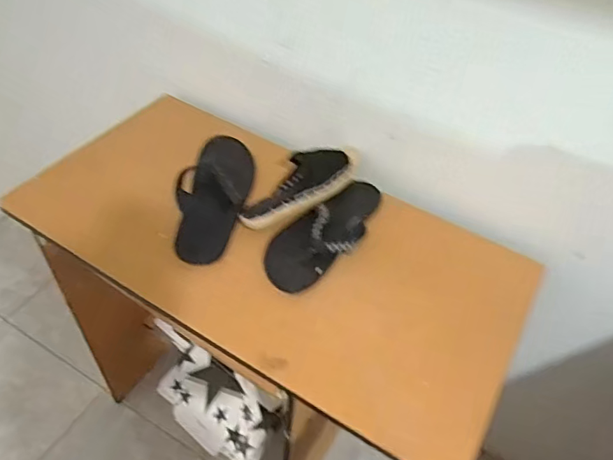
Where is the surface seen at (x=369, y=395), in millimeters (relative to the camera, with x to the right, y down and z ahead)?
(82, 215, 663)

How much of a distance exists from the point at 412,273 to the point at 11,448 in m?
1.19

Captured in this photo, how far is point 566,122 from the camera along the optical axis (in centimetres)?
76.2

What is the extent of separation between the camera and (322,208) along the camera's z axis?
0.82 m

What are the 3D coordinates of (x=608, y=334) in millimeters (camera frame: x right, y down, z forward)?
(495, 172, 837)

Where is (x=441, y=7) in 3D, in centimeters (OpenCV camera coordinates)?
(20.8, -34.1, 78.3)

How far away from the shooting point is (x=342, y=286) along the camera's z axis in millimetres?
762

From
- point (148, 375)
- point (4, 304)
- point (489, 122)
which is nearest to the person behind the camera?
point (489, 122)

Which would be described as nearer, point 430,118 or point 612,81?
point 612,81

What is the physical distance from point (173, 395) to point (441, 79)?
0.88 m

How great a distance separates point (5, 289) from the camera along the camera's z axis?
1554mm

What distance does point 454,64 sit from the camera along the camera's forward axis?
81.6 cm

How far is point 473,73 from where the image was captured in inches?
31.84

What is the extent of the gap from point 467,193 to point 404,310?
0.906ft

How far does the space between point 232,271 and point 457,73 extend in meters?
0.48

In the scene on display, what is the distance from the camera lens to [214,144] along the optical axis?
0.94 metres

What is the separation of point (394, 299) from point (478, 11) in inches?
17.76

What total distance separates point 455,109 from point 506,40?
12.6cm

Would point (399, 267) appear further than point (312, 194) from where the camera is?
No

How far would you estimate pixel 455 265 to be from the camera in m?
0.71

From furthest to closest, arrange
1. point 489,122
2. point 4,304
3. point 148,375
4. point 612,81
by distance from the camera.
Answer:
point 4,304 > point 148,375 > point 489,122 > point 612,81

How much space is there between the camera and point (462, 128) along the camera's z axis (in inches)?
33.36

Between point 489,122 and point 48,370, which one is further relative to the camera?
point 48,370
